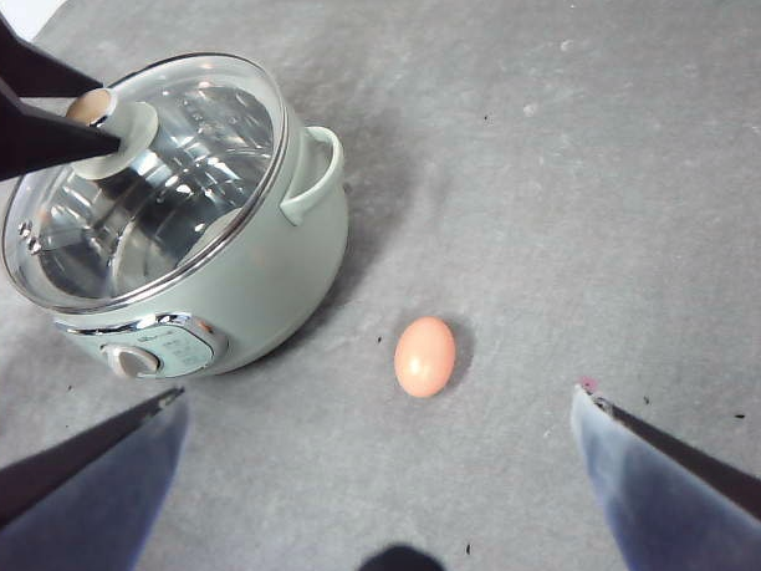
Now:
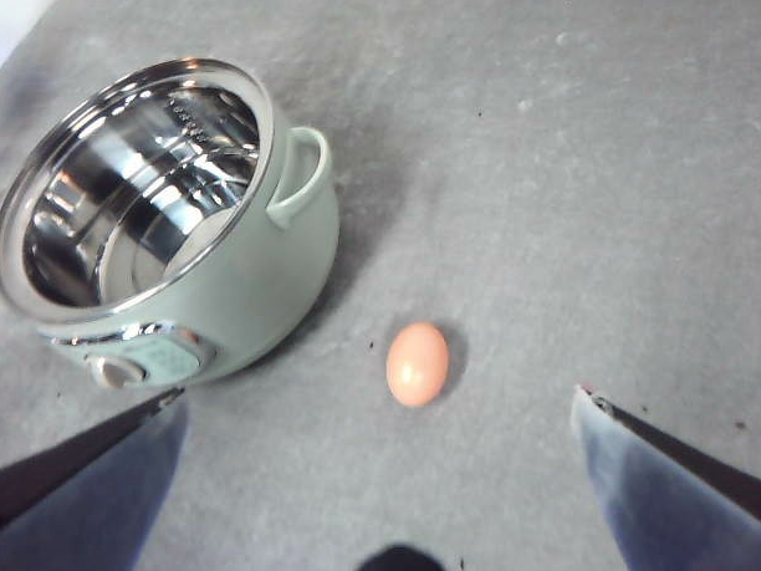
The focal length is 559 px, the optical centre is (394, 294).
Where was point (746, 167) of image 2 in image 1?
[745, 169]
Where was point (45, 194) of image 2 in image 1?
[63, 187]
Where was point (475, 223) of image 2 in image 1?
[481, 222]
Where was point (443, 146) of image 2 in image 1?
[450, 147]
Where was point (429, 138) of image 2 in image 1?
[436, 140]
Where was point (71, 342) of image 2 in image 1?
[87, 332]
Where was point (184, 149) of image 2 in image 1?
[198, 149]
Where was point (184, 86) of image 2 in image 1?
[198, 87]
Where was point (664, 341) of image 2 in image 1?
[666, 336]
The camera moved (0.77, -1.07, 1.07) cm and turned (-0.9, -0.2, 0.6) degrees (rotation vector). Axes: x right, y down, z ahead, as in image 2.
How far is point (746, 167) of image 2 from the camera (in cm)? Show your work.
Same point in image 1: (745, 169)
Lens distortion: small
With the camera's turn undone = (745, 169) rotated by (0.9, 0.2, -0.6) degrees = (748, 156)
Disparity in y = 156 - 167 = -11 px
Pixels from centre = 156 - 294 = -138 px
Depth = (focal length · move down - pixels from centre · move ahead) / disparity = (559 · (-1.07) - (-138) · 1.07) / (-11) = (-598.13 - (-147.66)) / (-11) = -450.47 / (-11) = 41.0 cm
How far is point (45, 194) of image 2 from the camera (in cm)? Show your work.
Same point in image 1: (63, 187)
Lens distortion: small
With the camera's turn undone = (63, 187) rotated by (0.9, 0.2, -0.6) degrees = (63, 182)
Disparity in x = 63 - 45 = 18 px
Pixels from centre = 63 - 394 = -331 px
Depth = (focal length · move right - pixels from centre · move ahead) / disparity = (559 · 0.77 - (-331) · 1.07) / 18 = (430.43 - (-354.17)) / 18 = 784.6 / 18 = 43.6 cm
